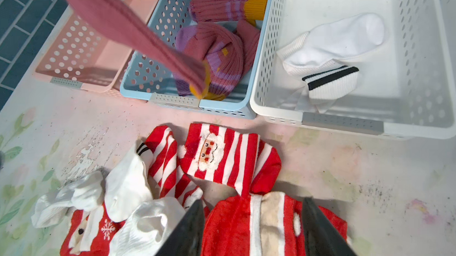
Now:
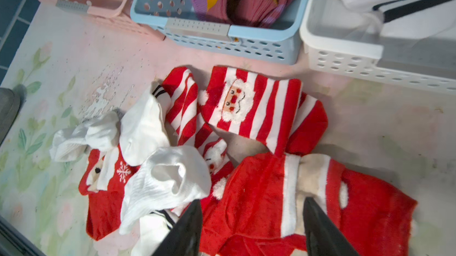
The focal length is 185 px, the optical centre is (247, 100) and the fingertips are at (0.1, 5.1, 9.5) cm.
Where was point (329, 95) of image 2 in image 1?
[282, 141]
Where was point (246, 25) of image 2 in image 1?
[212, 99]
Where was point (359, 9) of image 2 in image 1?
[296, 77]
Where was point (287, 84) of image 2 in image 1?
[247, 138]
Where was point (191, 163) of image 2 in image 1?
[172, 213]
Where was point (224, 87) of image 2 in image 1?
[200, 141]
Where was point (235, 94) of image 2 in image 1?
[209, 146]
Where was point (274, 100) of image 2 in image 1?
[239, 150]
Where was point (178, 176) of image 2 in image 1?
[160, 225]
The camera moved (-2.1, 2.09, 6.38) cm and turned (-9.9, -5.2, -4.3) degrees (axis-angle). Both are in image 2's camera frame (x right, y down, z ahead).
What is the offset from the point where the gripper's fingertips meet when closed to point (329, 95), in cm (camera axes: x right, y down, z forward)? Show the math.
Match in image 1: (282, 141)
Lens distortion: small
Corrected for the turn = (282, 141) rotated by (9.9, 5.2, 4.3) degrees = (297, 112)
Shift in x = 297 - 329 = -32 px
Pixels from centre = 297 - 247 = 50 px
Depth = (focal length · move right - pixels from centre · move ahead) / shift = (185 · (-2.1) - 50 · 6.38) / (-32) = (-388.5 - 319) / (-32) = -707.5 / (-32) = 22.1 cm
Right of the camera = (x - centre x) · depth / focal length = (329 - 247) · 22.1 / 185 = 9.8 cm
Down from the camera = (y - centre y) · depth / focal length = (95 - 100) · 22.1 / 185 = -0.6 cm
Offset = (right, down, depth) - fingertips = (9.8, -0.6, 22.1) - (0.1, 5.1, 9.5) = (9.7, -5.7, 12.6) cm
If I closed now, would that point be between the fingertips? no
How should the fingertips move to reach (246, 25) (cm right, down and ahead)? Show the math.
Match in image 1: (212, 99)
Lens distortion: small, but non-square pixels can throw off triangulation
Estimated depth ≈ 23.1 cm
Right of the camera ≈ -0.1 cm
Down from the camera ≈ -8.8 cm
Offset = (right, down, depth) - fingertips = (-0.1, -8.8, 23.1) - (0.1, 5.1, 9.5) = (-0.2, -13.9, 13.6) cm
If I closed now, would that point be between the fingertips? no
